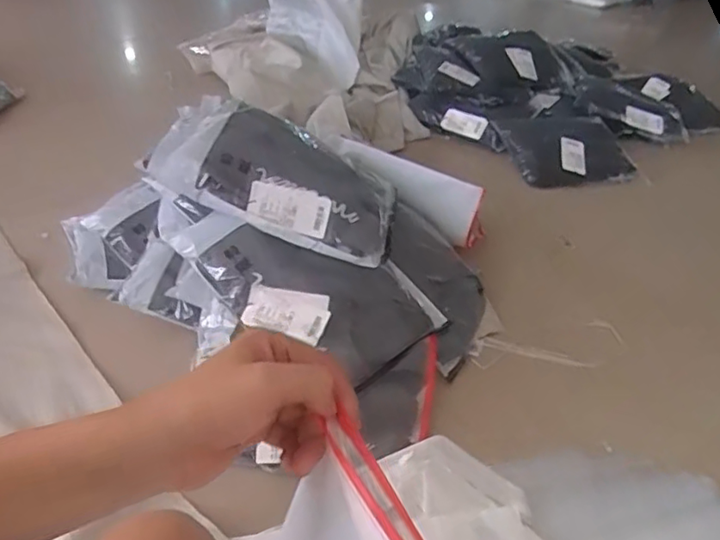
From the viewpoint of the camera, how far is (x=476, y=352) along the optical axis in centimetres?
101.0

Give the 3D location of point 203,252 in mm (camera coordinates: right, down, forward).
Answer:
(-239, -27, 914)

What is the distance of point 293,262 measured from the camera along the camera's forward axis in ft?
3.029

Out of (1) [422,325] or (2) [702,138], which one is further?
(2) [702,138]

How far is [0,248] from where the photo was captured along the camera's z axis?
111.5 centimetres

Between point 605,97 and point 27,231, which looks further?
point 605,97

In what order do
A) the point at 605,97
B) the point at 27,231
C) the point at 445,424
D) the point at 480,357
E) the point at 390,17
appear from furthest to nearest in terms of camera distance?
the point at 390,17 → the point at 605,97 → the point at 27,231 → the point at 480,357 → the point at 445,424

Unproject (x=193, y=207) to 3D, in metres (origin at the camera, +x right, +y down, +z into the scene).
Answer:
(-0.266, -0.100, 0.958)

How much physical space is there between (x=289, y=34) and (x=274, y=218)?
4.340ft

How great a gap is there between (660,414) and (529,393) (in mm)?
204

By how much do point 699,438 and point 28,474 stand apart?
915 millimetres

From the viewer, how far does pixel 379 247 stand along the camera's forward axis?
3.101ft

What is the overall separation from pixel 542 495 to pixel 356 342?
1.090 feet

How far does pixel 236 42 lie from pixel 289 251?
134.1 centimetres

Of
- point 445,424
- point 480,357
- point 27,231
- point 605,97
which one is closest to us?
point 445,424

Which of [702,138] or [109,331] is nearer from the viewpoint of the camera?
[109,331]

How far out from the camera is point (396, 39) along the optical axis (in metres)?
2.171

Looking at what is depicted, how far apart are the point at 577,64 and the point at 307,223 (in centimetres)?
165.6

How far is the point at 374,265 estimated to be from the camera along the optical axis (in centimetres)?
93.3

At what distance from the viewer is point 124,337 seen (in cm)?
109.3

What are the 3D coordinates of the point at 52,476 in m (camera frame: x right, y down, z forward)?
(-0.172, 0.116, 0.335)

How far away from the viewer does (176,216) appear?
3.212ft

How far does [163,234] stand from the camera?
92.1cm
